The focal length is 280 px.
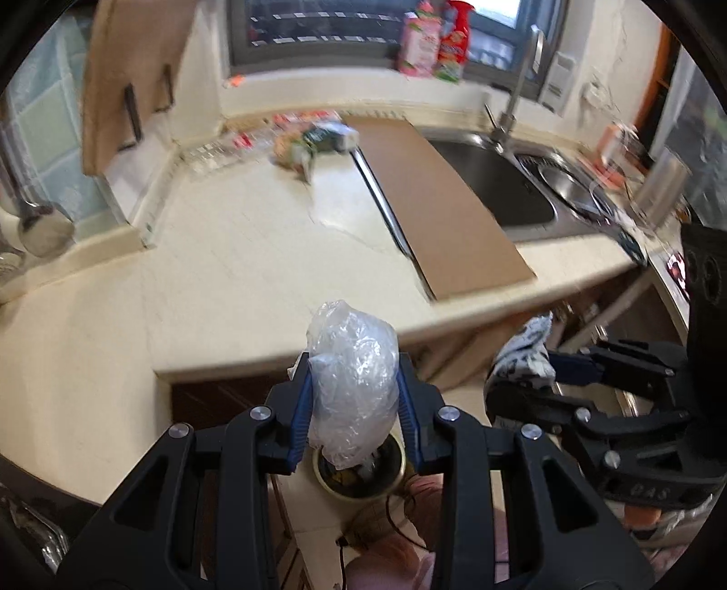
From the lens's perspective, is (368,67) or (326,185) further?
(368,67)

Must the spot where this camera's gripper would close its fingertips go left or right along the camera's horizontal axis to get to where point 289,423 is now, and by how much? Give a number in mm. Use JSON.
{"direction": "left", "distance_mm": 19}

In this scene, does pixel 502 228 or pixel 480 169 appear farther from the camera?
pixel 480 169

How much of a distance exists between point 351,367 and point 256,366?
190 mm

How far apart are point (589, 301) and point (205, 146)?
1.17 m

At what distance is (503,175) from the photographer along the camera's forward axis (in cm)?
55.3

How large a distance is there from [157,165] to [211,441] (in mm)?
495

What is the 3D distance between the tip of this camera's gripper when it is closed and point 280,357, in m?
0.15

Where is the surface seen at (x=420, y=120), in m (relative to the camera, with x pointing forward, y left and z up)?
(0.642, -0.168, 0.446)

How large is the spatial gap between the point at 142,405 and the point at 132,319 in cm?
10.7

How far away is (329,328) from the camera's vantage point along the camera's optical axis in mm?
111

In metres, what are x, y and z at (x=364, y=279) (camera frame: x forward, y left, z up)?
(0.314, -0.007, 0.008)

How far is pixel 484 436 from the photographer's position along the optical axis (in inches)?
2.45

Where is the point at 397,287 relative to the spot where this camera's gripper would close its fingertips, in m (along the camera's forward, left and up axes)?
(0.181, -0.045, 0.033)

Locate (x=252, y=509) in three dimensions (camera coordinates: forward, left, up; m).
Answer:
(0.040, 0.021, -0.045)

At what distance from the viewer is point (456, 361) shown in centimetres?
58.0

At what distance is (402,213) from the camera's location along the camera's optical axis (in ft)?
1.23

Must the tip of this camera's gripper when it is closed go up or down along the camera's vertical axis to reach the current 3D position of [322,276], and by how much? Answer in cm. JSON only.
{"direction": "up", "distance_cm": 4.6}

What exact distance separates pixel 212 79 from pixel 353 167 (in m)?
0.37

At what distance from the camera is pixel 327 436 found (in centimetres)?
10.1

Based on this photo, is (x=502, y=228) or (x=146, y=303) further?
(x=502, y=228)

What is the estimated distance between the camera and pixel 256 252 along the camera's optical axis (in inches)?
12.68

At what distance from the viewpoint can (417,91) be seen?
1.942 feet

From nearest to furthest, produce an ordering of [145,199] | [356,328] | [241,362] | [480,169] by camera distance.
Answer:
[356,328]
[241,362]
[145,199]
[480,169]

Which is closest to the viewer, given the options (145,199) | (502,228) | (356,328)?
(356,328)

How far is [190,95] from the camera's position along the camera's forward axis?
36.3cm

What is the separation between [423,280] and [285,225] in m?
0.19
